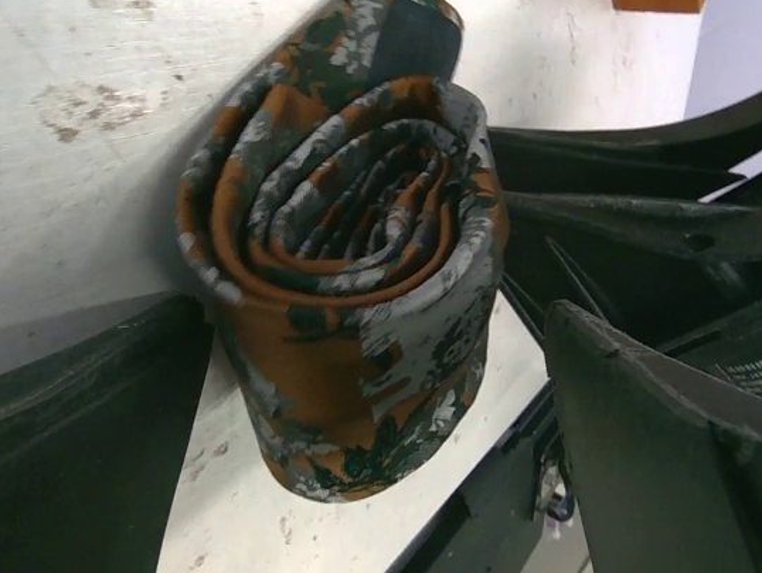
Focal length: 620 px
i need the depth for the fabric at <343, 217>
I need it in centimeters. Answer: From the lens, the fabric at <343, 217> is about 15.2 centimeters away.
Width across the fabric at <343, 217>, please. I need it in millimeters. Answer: Side to side, the width of the fabric at <343, 217> is about 69 millimeters.
